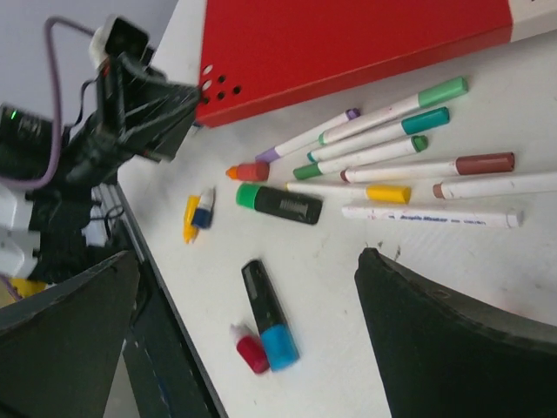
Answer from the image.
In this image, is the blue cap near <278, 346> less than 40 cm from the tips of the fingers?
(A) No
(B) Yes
(B) Yes
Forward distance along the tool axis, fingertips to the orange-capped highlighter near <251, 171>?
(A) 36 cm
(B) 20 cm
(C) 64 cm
(B) 20 cm
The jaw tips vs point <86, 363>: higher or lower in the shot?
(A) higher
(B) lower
(A) higher
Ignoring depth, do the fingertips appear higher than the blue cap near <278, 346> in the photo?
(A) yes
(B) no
(A) yes
